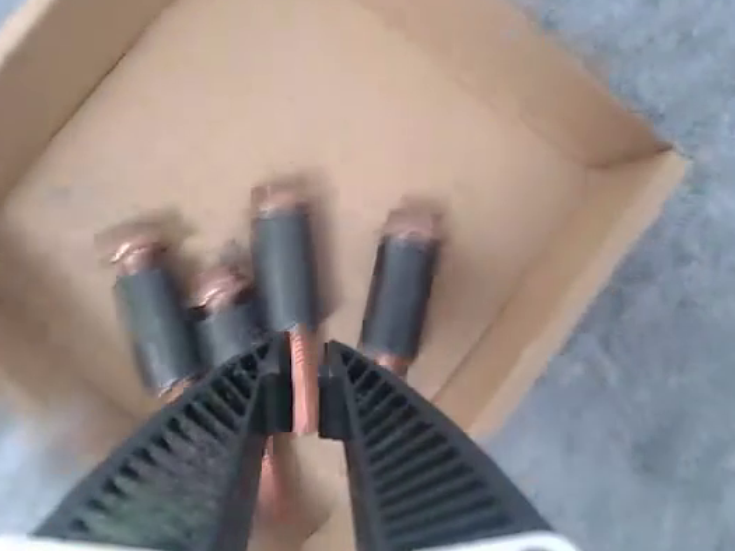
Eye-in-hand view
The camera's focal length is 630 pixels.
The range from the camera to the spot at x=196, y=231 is 226 mm.
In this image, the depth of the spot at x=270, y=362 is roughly 119 mm.
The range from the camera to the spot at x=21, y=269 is 220 mm.
